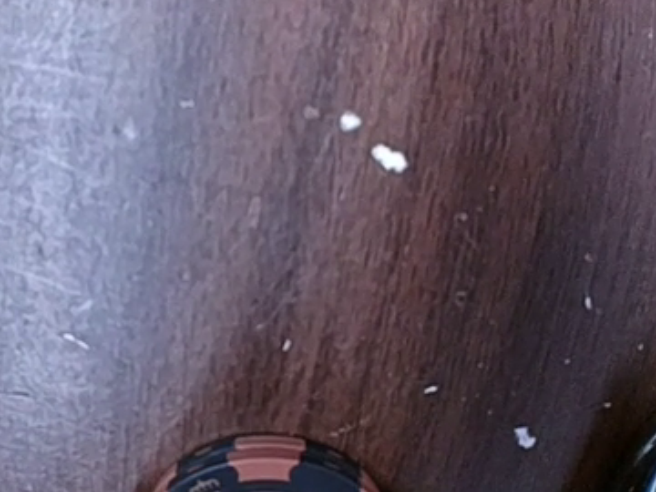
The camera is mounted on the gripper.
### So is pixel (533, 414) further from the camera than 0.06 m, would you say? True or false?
True

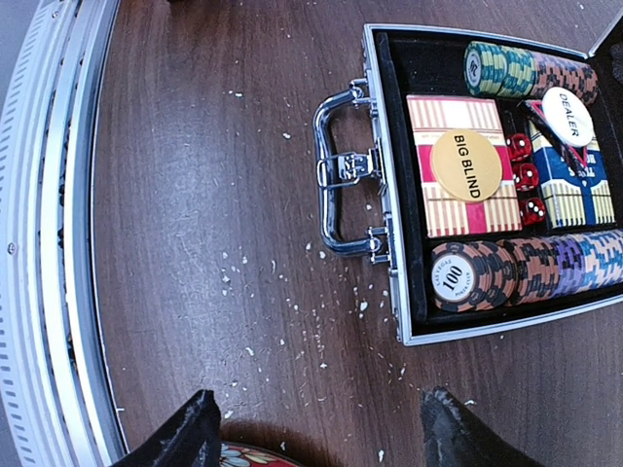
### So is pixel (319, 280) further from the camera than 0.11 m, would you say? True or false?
True

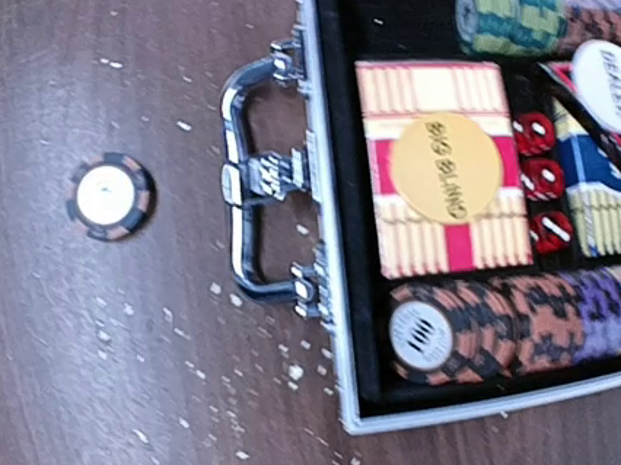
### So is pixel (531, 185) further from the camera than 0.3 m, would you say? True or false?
False

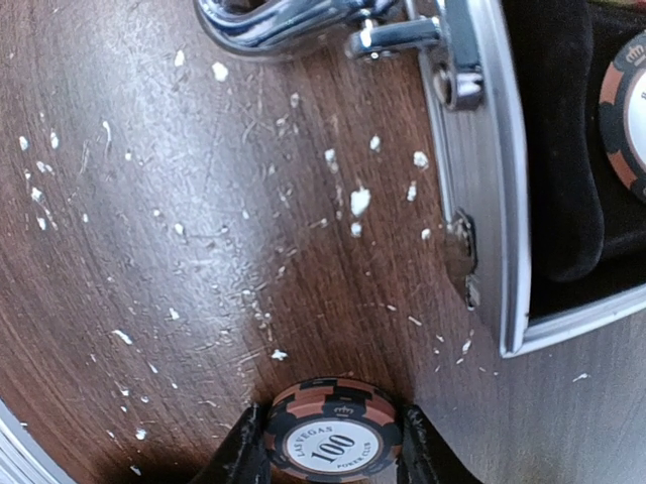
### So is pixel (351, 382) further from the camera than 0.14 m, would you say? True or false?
False

